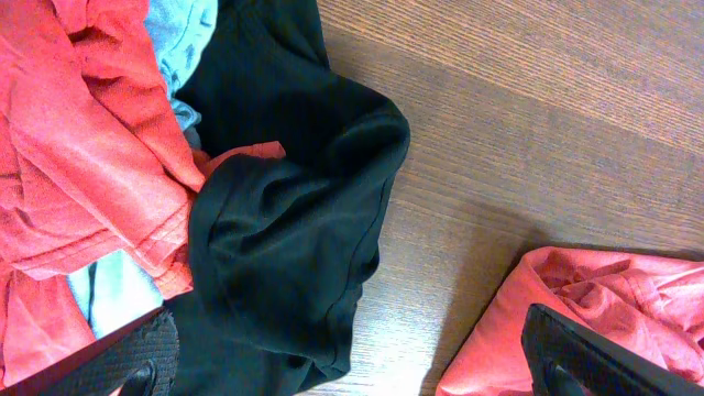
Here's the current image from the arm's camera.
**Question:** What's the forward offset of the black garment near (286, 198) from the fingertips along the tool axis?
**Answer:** About 9.8 cm, forward only.

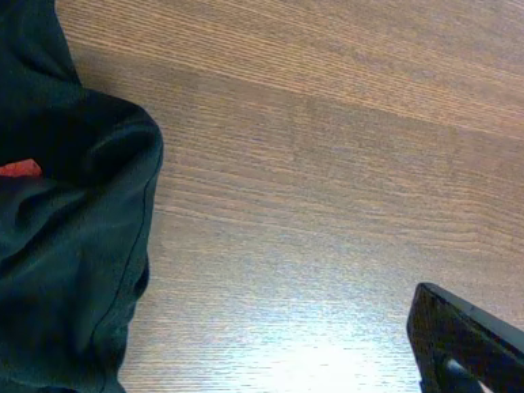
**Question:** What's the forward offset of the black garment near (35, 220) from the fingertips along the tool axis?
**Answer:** About 11.9 cm, forward only.

